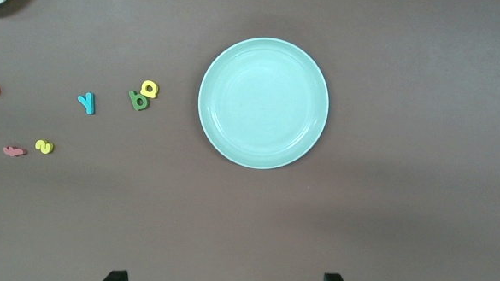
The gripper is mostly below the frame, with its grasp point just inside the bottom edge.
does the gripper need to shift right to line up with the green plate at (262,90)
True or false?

True

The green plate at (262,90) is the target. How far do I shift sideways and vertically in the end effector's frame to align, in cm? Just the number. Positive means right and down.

3.3, -12.6

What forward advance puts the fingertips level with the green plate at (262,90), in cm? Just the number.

36.6

